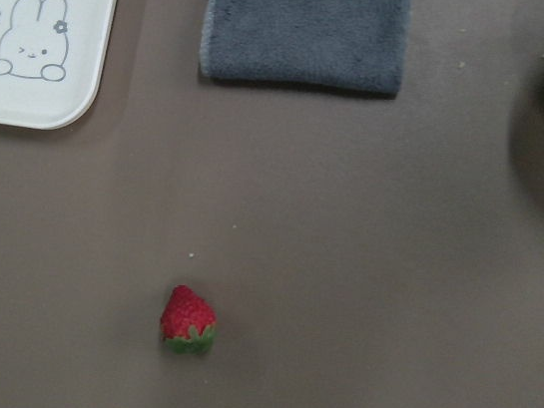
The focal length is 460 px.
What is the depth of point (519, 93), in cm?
26.6
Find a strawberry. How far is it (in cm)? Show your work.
Pixel: (188, 319)
Edge pixels: (187, 286), (187, 352)
Span in pixels = 352 − 286 = 66 px
Actual span ≈ 3.6 cm
Depth = focal length × actual span / span in pixels = 460 × 3.6 / 66 = 25.1 cm
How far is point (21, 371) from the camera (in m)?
0.287
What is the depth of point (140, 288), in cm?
28.3
